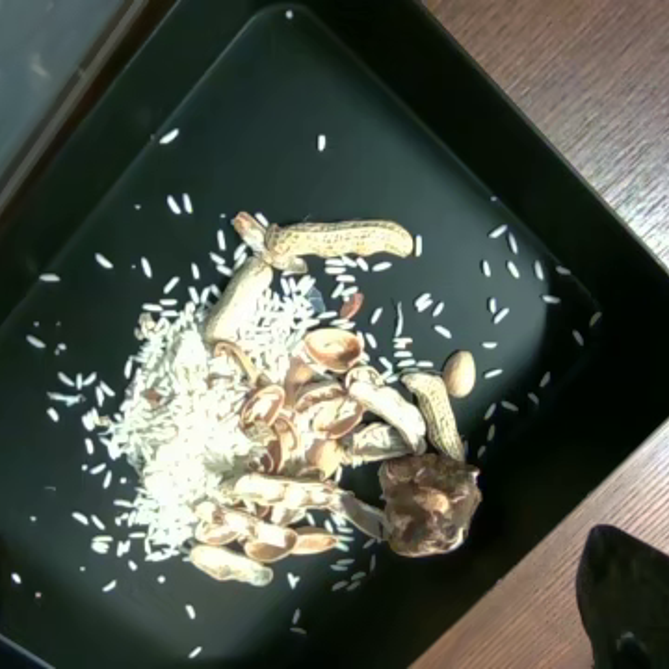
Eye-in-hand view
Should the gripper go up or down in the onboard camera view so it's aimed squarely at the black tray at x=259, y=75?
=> up
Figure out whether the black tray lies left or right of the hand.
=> left
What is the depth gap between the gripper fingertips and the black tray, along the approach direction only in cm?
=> 14.1 cm
